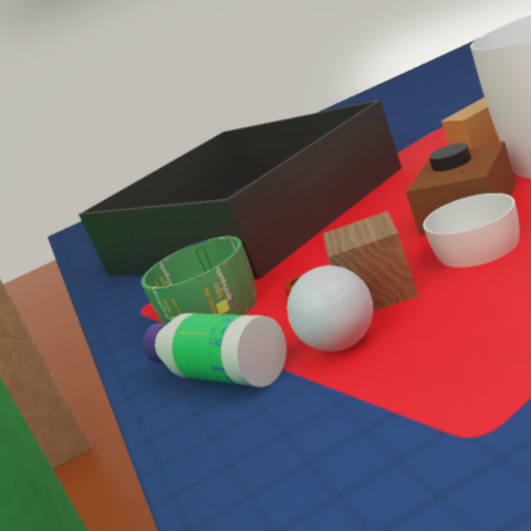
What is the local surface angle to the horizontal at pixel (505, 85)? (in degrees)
Around 89 degrees.
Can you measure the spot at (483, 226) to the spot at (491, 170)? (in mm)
Around 86 mm.
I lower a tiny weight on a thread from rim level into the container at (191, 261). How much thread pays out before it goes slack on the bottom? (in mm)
Around 49 mm.
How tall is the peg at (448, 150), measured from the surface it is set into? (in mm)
Around 12 mm.
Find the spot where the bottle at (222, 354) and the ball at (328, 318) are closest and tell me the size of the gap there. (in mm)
Around 7 mm.
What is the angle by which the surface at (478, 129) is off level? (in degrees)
Around 90 degrees.
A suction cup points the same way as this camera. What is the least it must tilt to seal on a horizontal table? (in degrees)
Around 70 degrees.
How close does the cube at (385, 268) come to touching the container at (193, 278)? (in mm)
Around 76 mm.
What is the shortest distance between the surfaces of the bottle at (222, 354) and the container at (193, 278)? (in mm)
Around 24 mm.
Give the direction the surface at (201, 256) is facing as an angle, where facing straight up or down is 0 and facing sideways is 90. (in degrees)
Around 88 degrees.
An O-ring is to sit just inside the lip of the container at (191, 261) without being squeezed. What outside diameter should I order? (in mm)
Around 84 mm.
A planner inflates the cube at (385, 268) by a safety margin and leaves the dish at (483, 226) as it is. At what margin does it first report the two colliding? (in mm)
Around 22 mm.
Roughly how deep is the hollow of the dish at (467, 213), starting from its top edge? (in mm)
Around 26 mm.
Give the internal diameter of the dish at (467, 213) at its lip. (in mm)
Around 65 mm.
